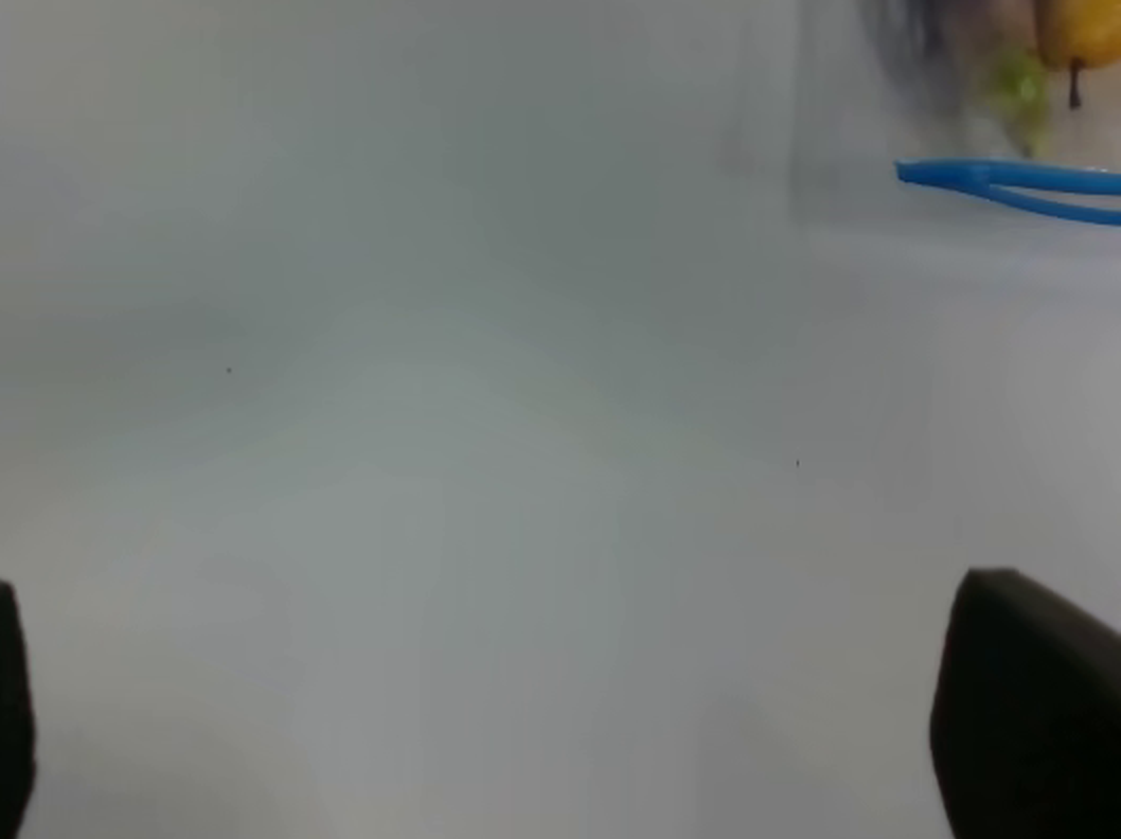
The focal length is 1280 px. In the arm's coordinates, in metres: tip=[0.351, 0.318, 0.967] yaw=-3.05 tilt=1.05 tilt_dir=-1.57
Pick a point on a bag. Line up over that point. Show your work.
Bag: at (835, 70)
Where the gripper would land: below the picture
Gap right in the picture ≈ 0.182 m
Gap up in the picture ≈ 0.341 m
Picture right, in the arm's axes = (cos(yaw), sin(yaw)) = (cos(-3.05), sin(-3.05)) = (-0.996, -0.091)
Picture up, in the arm's axes = (-sin(yaw), cos(yaw)) = (0.091, -0.996)
Move = gap right · picture right + gap up · picture up = 0.182 · (-0.996, -0.091) + 0.341 · (0.091, -0.996) = (-0.150, -0.356) m
Target = tip + move = (0.351, 0.318) + (-0.150, -0.356) = (0.201, -0.038) m
Distance to move = √((-0.150)² + (-0.356)²) = 0.386 m
Lined up already (within 0.02 m)? 0.386 ≥ 0.02, so no
